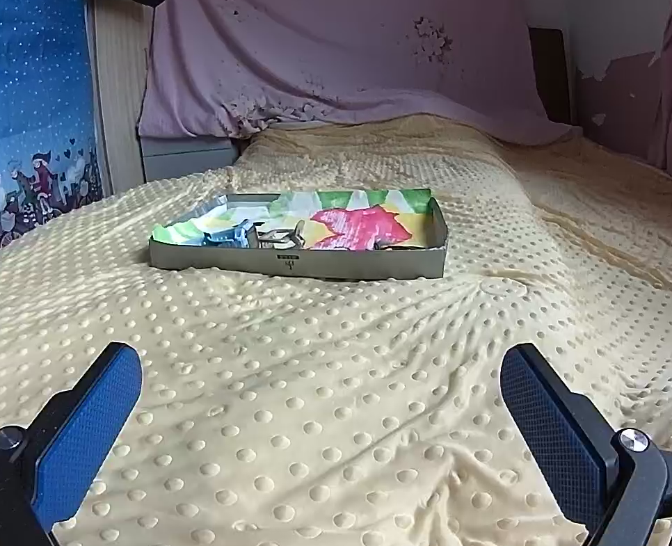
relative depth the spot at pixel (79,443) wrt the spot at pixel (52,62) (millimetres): -914
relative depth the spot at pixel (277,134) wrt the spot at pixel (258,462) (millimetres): 1284
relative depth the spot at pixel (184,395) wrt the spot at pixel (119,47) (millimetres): -1114
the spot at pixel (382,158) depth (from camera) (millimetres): 1120
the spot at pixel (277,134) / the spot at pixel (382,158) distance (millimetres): 557
